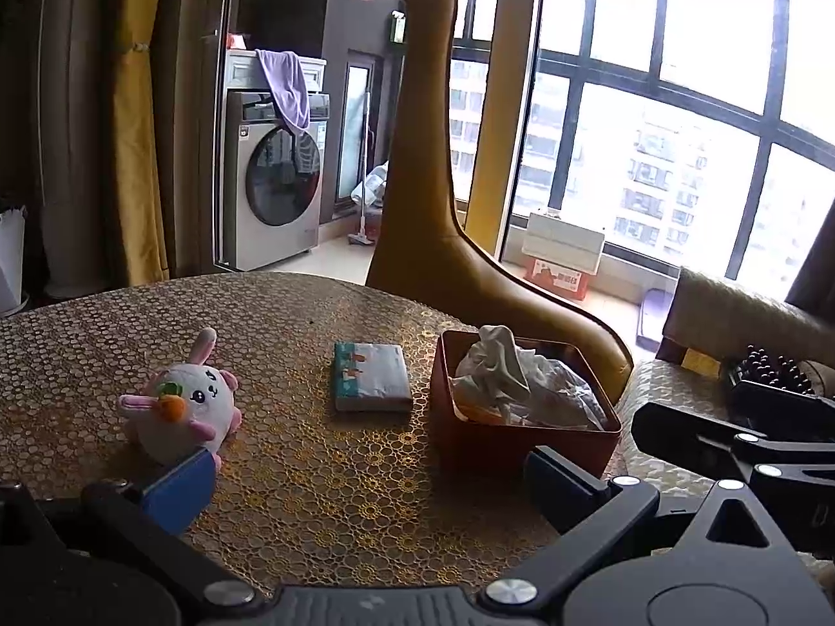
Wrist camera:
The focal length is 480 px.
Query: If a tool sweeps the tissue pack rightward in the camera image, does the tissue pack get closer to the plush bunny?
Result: no
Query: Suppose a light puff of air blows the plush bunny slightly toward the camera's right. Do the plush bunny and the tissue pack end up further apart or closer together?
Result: closer together
